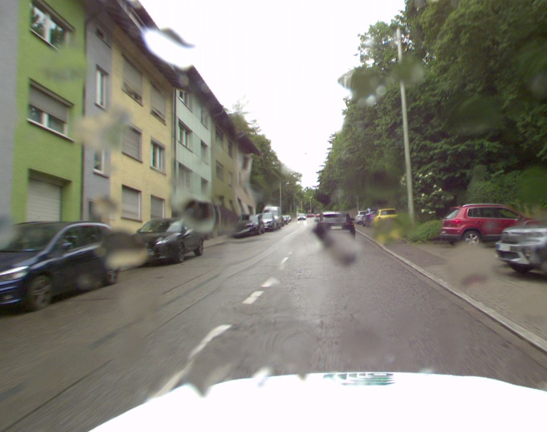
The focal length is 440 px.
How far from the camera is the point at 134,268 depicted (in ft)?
50.7

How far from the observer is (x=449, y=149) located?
19.0 m

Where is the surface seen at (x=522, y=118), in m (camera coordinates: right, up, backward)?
(10.85, 4.19, -17.22)

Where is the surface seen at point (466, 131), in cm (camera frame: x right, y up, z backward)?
(897, 386, -1880)

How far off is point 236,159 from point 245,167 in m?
4.58

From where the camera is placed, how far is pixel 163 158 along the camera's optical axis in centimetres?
2481

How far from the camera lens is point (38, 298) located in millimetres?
8817

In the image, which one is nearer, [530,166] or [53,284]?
[53,284]

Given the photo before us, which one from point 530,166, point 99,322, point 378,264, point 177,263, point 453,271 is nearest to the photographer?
point 99,322

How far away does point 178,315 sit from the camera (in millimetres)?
7248

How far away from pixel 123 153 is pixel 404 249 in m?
12.5

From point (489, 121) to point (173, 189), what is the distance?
17.1 meters

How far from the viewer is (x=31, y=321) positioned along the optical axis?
8027mm

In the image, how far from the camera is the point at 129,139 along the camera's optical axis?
20889 millimetres

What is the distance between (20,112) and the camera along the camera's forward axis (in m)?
13.7

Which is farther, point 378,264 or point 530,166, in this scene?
point 530,166

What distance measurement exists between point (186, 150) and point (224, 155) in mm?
10331

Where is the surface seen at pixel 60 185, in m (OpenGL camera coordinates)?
(-6.77, 1.00, -15.90)

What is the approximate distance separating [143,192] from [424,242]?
519 inches

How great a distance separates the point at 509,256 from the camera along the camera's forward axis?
27.3ft

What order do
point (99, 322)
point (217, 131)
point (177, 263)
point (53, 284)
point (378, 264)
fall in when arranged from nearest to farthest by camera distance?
point (99, 322)
point (53, 284)
point (378, 264)
point (177, 263)
point (217, 131)

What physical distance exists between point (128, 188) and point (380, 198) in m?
35.7

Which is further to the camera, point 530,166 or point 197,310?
point 530,166
